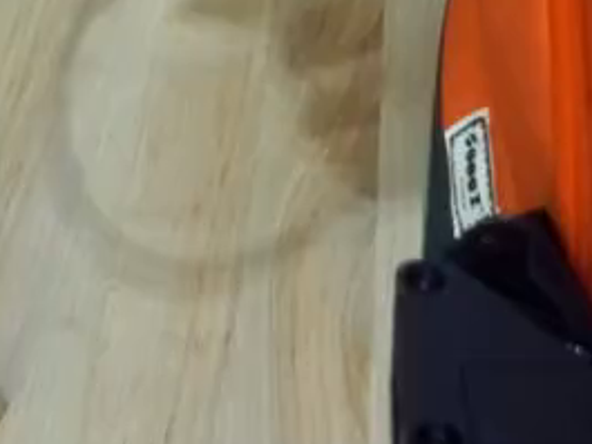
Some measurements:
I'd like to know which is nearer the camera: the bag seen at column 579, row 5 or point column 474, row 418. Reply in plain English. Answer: Of the two, the bag seen at column 579, row 5 and point column 474, row 418, the one nearest the camera is point column 474, row 418.
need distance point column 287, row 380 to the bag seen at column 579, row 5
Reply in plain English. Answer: The vector from point column 287, row 380 to the bag seen at column 579, row 5 has a length of 0.15 m.
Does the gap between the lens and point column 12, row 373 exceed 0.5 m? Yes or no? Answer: no
